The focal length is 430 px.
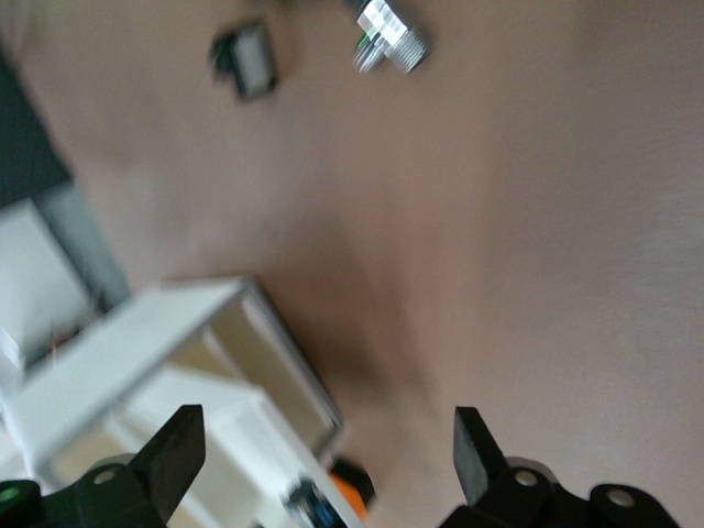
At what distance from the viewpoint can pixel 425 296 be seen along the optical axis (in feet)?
1.26

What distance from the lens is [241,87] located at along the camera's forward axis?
0.33 m

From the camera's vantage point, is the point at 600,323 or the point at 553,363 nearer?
the point at 600,323

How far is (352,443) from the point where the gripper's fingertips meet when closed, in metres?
0.56

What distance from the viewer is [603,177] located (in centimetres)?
24.2

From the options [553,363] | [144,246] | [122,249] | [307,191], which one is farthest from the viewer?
[122,249]

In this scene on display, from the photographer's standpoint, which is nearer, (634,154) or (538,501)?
(538,501)

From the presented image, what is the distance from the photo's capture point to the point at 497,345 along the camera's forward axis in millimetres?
367

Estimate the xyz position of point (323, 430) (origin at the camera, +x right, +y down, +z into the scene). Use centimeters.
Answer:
(-4.8, 24.4, 64.2)

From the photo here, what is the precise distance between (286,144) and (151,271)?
510mm

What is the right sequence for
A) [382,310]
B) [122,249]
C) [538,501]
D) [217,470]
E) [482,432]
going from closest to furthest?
[538,501]
[482,432]
[382,310]
[217,470]
[122,249]

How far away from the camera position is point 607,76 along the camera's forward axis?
214mm

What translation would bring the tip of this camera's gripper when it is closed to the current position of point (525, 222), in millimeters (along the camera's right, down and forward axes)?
(124, -93, 122)

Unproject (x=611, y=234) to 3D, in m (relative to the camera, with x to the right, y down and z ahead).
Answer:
(0.155, -0.021, 0.257)

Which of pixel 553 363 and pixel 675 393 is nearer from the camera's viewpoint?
pixel 675 393

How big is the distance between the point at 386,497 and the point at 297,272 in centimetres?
47.5

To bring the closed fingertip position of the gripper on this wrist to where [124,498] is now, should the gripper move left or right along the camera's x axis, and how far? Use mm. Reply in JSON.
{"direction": "left", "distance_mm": 43}

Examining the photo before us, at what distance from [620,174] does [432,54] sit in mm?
130

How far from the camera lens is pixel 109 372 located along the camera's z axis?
490 mm

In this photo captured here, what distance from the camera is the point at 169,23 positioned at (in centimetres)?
37.7

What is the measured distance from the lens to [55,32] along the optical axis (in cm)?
49.6

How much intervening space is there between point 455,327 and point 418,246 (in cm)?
8.6

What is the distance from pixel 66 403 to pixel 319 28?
1.517 feet

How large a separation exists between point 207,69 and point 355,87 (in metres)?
0.16

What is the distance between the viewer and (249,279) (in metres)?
0.57

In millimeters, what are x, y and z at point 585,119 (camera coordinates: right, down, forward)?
(125, -81, 230)

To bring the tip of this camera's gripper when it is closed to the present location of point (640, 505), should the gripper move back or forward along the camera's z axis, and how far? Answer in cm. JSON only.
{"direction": "back", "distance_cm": 7.1}
